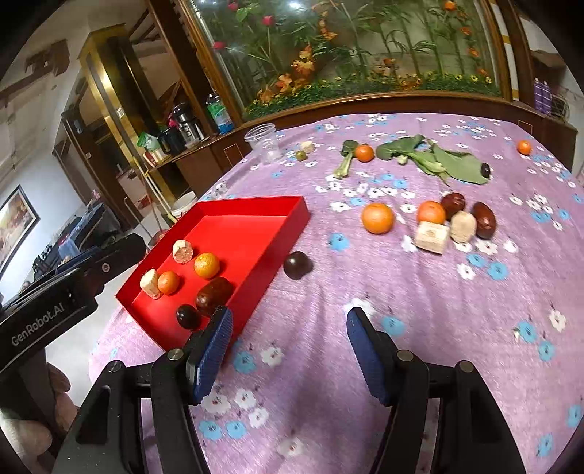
Using depth, how far is pixel 179,330 from pixel 429,145? -> ~52.0 centimeters
Using depth, how far is pixel 215,297 from pixel 185,150? -> ~162.3 centimeters
Using depth, how far is pixel 102,194 from pixel 369,273? -> ~404.3 centimeters
Distance of pixel 429,145 from the lens? -> Roughly 34.4 centimeters from the viewpoint.
At what distance from the camera does pixel 265,415 appear? -> 13.7 centimeters.
Who's closer to the camera, pixel 102,194 or pixel 369,273? -> The closer one is pixel 369,273.
